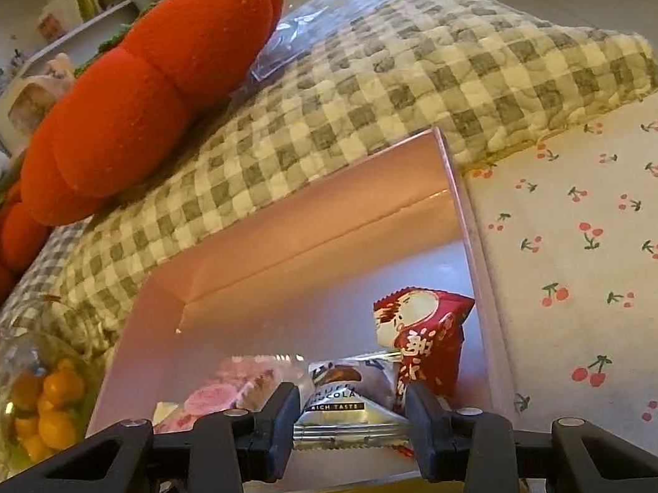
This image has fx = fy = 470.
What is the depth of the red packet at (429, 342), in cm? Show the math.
True span ≈ 3.6 cm
Opposite edges: (378, 342), (462, 342)
Span in the image = 462 − 378 = 84 px
Depth = focal length × true span / span in the image = 470 × 3.6 / 84 = 20.1 cm
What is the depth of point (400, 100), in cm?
29.9
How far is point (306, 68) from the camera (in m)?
0.38
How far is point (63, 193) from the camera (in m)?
0.37
